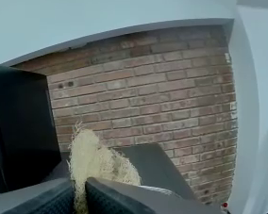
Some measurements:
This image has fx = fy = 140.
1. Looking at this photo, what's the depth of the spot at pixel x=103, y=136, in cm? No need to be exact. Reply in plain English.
Around 87 cm.
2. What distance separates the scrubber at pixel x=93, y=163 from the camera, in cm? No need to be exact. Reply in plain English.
Looks like 10 cm.
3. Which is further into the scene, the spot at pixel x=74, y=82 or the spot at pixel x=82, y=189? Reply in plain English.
The more distant is the spot at pixel x=74, y=82.
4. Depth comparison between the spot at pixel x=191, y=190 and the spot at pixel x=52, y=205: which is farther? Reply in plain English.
The spot at pixel x=191, y=190 is deeper.
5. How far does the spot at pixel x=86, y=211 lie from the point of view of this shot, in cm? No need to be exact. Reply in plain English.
Close to 10 cm.
